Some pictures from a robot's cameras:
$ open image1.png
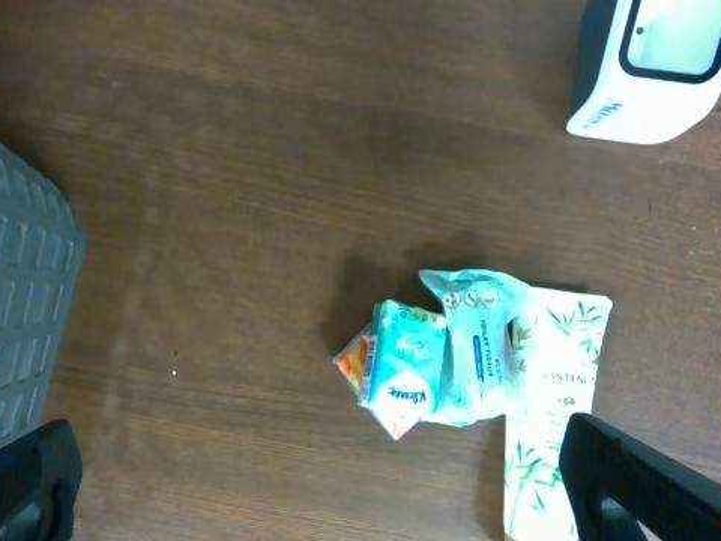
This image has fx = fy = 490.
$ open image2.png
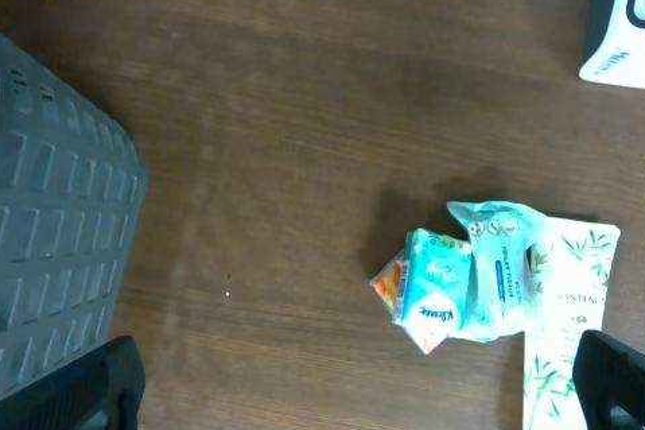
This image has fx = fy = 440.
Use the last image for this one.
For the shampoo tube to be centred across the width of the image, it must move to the left.
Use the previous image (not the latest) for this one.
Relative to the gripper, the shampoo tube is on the right.
